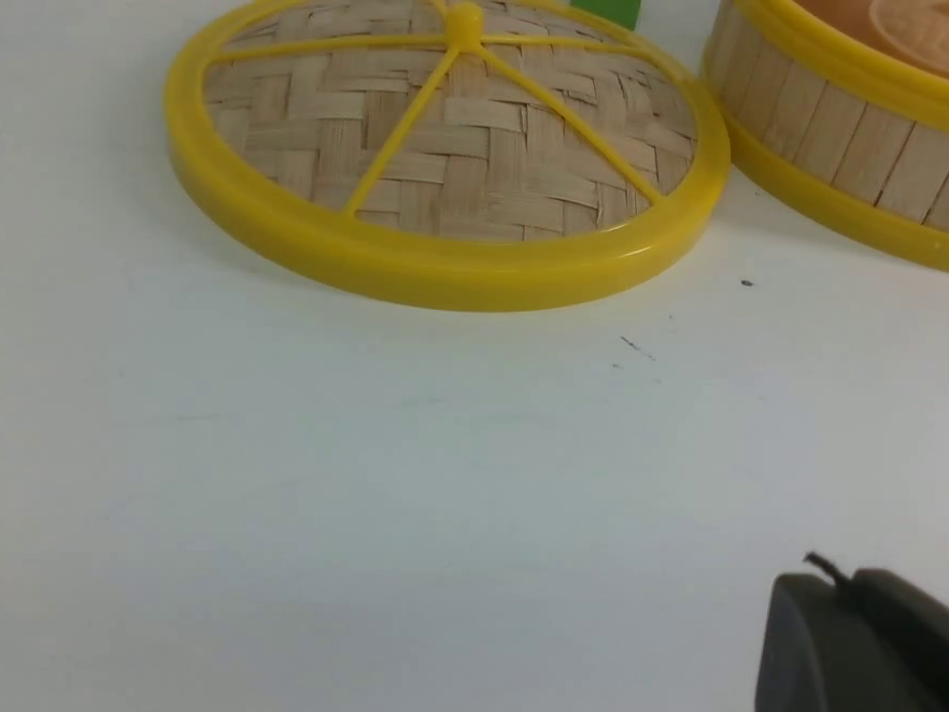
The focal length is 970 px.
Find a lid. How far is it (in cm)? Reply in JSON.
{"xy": [459, 154], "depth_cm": 37.4}
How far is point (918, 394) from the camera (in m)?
0.35
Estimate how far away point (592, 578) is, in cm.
27.1
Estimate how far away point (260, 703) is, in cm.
23.2
